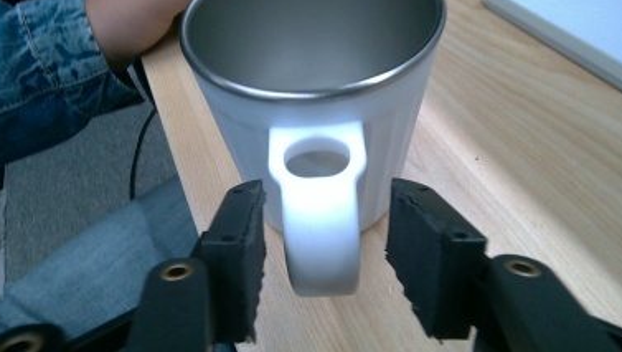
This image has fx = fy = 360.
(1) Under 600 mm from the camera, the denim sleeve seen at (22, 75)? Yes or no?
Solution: yes
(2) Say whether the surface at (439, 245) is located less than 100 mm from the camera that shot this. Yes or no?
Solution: yes
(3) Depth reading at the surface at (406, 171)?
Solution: 202 mm
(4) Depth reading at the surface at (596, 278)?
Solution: 162 mm
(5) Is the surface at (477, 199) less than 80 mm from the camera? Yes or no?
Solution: no
